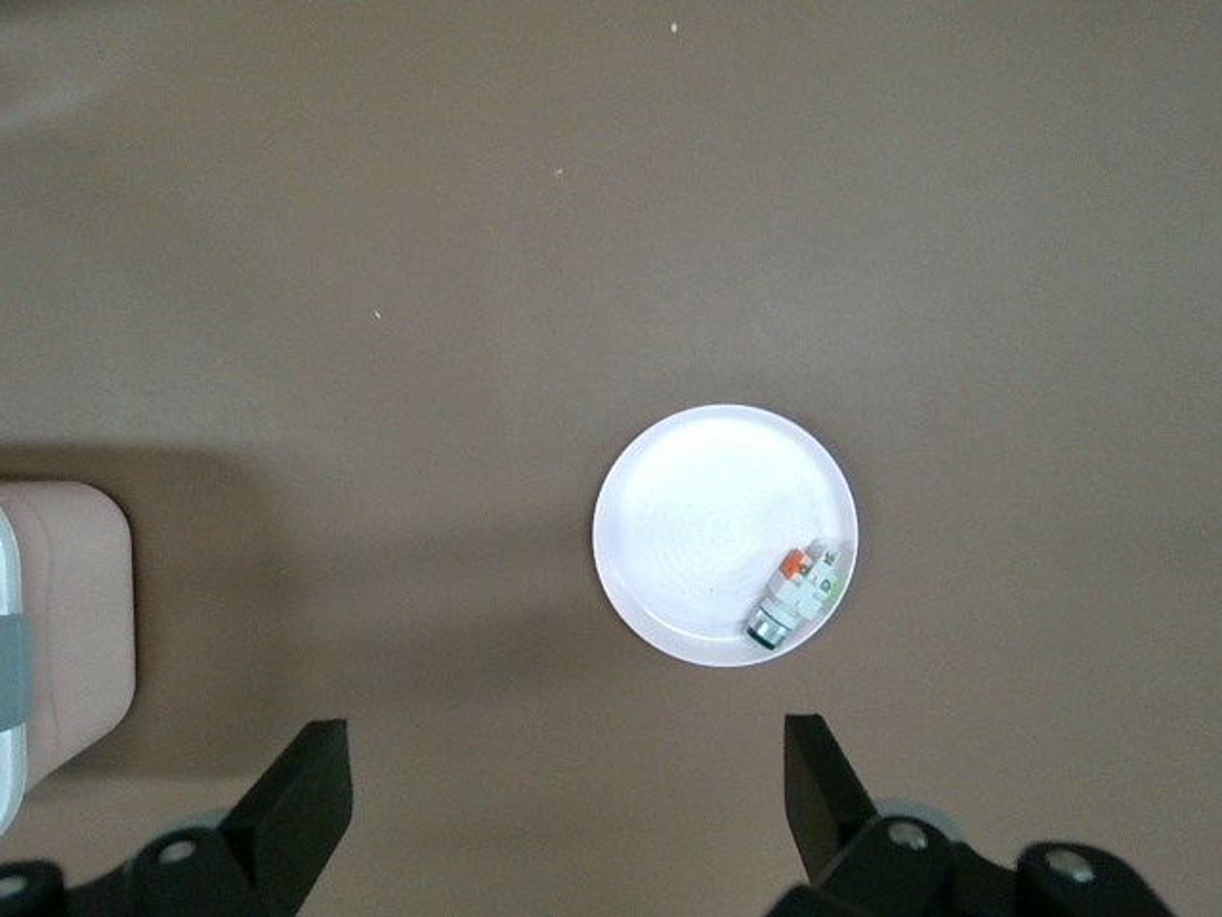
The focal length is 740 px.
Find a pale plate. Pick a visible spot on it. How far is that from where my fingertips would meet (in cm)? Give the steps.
Where the fingertips would meet: pixel (566, 730), depth ~ 16.4 cm
Pale plate: pixel (722, 488), depth ~ 52.8 cm
Forward = object depth - fingertip depth = 52.8 - 16.4 = 36.4 cm
Right of the fingertips ~ 8.7 cm
Down from the fingertips ~ -4.1 cm
Straight-line distance = sqrt(forward**2 + right**2 + down**2) = sqrt(36.4**2 + 8.7**2 + (-4.1)**2) = 37.6 cm
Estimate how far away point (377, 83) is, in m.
0.532
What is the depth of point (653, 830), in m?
0.548
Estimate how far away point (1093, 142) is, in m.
0.504
